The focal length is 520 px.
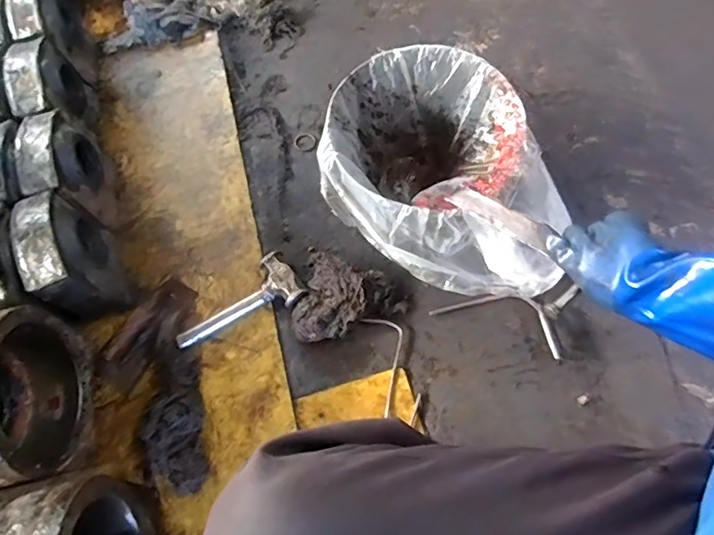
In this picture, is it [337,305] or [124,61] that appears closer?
[337,305]

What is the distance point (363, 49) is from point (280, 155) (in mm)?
300

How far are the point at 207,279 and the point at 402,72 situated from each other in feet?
1.52

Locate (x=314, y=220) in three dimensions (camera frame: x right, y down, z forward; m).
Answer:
(-0.073, -0.082, 0.908)

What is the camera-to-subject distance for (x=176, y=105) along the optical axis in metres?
1.03

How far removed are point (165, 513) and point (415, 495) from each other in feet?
1.88

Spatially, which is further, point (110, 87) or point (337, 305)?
point (110, 87)

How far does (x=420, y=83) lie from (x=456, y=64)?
0.06 meters

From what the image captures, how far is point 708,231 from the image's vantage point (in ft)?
2.76

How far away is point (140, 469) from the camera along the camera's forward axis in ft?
2.56

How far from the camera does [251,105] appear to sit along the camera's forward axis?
101.8 centimetres

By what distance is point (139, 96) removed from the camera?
3.444 ft

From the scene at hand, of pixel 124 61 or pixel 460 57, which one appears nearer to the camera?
pixel 460 57

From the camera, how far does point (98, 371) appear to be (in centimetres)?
84.2

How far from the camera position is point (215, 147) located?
3.232 ft

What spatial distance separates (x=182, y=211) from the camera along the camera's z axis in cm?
93.8

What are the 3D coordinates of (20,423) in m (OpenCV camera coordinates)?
(-0.484, 0.223, 0.767)

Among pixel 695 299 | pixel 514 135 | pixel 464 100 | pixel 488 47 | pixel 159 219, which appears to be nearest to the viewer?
pixel 695 299

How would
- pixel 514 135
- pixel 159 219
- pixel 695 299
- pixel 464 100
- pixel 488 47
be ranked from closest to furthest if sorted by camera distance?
pixel 695 299 → pixel 514 135 → pixel 464 100 → pixel 159 219 → pixel 488 47

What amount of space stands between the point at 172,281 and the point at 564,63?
838 mm

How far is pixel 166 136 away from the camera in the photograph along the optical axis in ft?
3.30

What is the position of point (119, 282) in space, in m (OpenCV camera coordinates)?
(-0.396, 0.024, 0.883)

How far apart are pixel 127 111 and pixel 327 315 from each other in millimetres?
613
